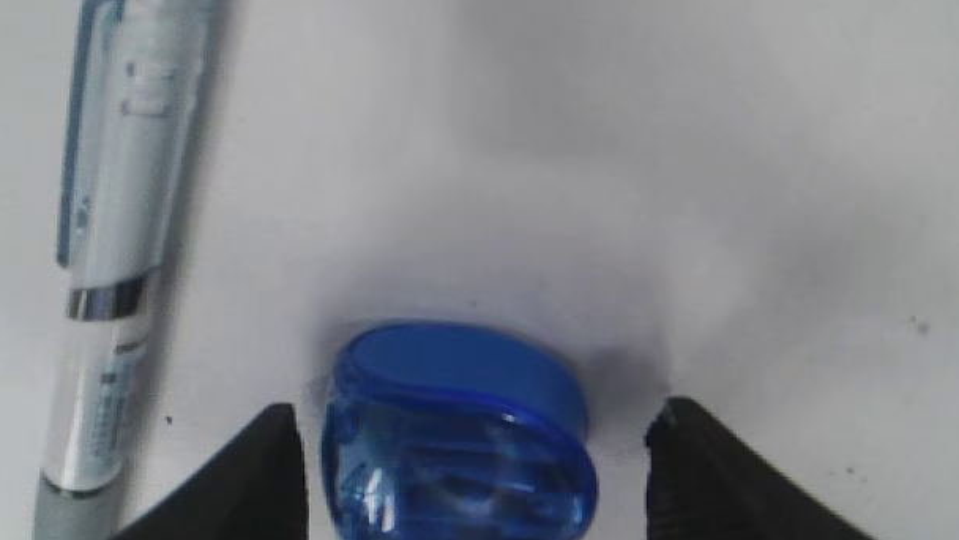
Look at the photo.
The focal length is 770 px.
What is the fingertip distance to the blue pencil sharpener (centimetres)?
1.3 cm
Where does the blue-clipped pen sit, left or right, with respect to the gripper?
left
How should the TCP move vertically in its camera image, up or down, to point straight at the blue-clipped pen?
up
